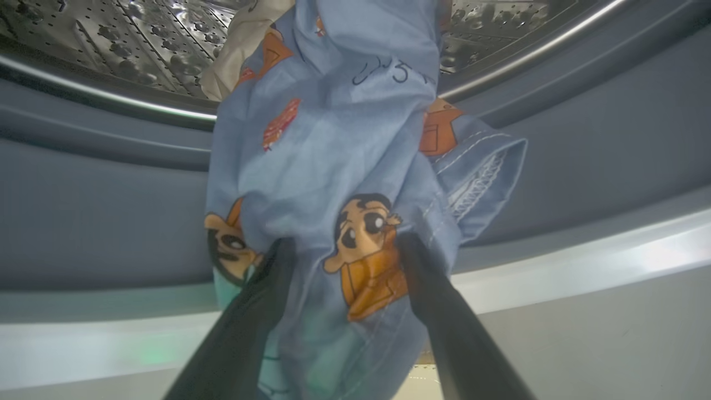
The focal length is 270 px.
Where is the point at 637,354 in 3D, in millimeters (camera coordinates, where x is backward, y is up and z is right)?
(-353, -219, 388)

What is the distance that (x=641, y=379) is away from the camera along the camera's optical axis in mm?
340

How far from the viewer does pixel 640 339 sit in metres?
0.362

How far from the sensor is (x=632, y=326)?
0.369 meters

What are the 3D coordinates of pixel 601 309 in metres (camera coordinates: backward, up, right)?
(-0.378, -0.164, 0.353)

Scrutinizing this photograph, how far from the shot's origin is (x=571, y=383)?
0.335m

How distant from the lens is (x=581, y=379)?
337 millimetres

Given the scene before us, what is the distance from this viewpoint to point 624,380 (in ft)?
1.110

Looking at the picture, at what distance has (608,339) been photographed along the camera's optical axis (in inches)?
14.19

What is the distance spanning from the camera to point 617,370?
34.4 centimetres

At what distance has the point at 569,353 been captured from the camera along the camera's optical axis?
351 millimetres
